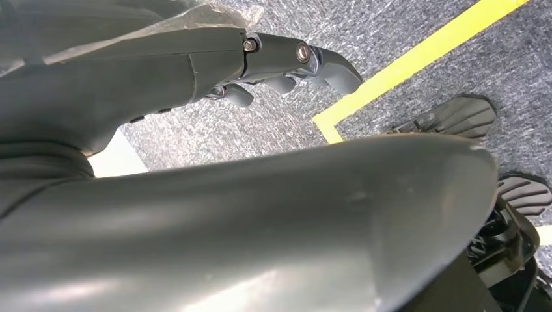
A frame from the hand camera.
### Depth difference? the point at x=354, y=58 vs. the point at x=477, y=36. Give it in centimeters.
The distance from the camera to the point at x=354, y=58 exceeds that to the point at x=477, y=36 by 13.5 cm.

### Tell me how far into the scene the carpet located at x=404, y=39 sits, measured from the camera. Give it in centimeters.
From where the picture was taken, the carpet located at x=404, y=39 is about 57.7 cm away.

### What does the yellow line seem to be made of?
It seems to be made of adhesive tape.

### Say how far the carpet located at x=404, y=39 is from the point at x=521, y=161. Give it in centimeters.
The vector from the carpet located at x=404, y=39 to the point at x=521, y=161 has a length of 33.8 cm.

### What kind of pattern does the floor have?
The floor has a mottled, speckled pattern.

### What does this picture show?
It shows a downward view of dark robotic parts, including a jointed hand, above a speckled grey floor marked with yellow tape.

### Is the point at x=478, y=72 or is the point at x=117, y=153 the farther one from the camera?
Of the point at x=478, y=72 and the point at x=117, y=153, the camera is farther from the point at x=117, y=153.

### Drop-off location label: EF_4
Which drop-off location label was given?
The drop-off location label is EF_4.

